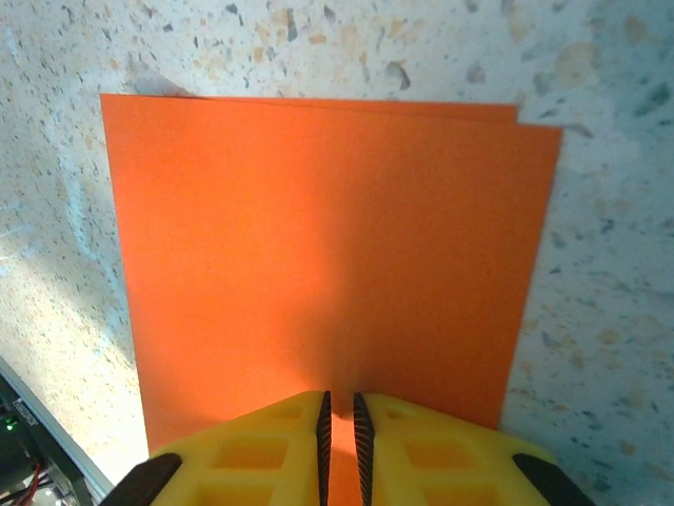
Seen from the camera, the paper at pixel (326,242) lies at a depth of 0.08 meters.
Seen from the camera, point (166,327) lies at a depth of 0.13 meters.
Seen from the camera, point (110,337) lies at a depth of 0.18 meters.
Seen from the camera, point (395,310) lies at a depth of 0.08 meters.
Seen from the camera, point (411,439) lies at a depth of 0.07 meters.
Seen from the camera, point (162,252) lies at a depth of 0.12 meters.
